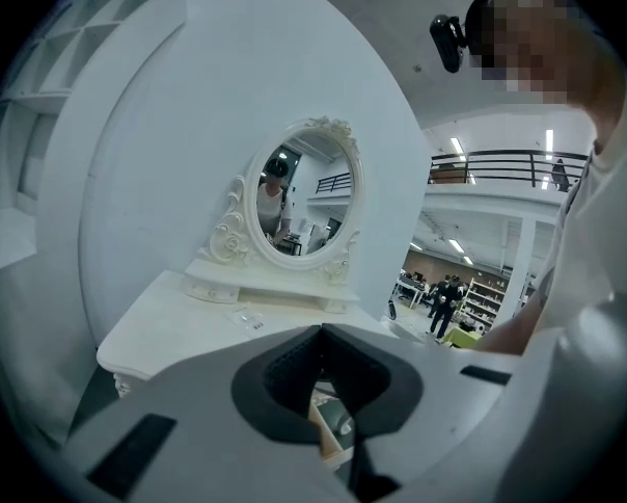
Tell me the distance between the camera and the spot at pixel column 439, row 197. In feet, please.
8.2 ft.
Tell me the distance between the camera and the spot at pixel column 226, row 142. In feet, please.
1.6 ft.
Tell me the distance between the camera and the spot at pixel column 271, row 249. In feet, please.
2.1 ft.
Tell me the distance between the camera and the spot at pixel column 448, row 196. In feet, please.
7.6 ft.
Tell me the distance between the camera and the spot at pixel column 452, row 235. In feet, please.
11.4 ft.
